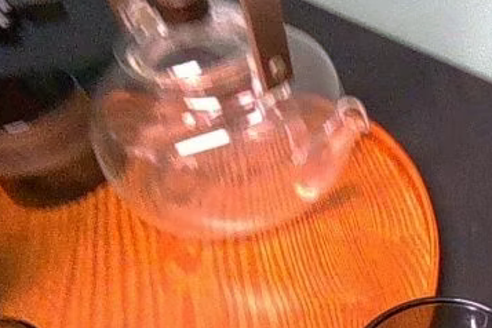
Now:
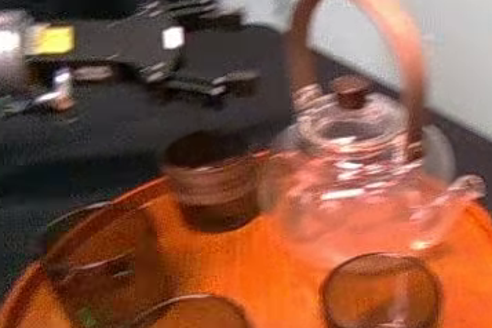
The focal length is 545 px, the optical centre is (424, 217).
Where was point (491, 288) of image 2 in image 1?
[406, 233]
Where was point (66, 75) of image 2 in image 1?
out of view
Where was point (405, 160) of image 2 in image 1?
[265, 89]
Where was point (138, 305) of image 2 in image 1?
out of view
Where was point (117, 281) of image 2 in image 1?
out of view
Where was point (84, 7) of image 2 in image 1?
out of view
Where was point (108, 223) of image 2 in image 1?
out of view
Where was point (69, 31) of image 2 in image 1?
out of view
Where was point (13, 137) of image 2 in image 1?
out of view
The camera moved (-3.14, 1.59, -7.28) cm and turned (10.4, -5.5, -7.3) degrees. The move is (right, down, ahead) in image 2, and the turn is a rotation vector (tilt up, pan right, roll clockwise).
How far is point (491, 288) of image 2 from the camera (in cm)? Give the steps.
Same point in image 1: (406, 233)
Lens distortion: small
Corrected for the turn = (406, 233) rotated by (-10.4, 5.5, 7.3) degrees = (450, 334)
Shift in y = 334 - 288 = 46 px
Pixels from centre = 334 - 217 = 117 px
Depth = (focal length * move down - pixels from centre * move ahead) / shift = (545 * 1.59 - 117 * (-7.28)) / 46 = (866.55 - (-851.76)) / 46 = 1718.31 / 46 = 37.4 cm
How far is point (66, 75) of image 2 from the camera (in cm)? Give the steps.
Same point in image 1: out of view, so can't triangulate
Depth ≈ 37.7 cm
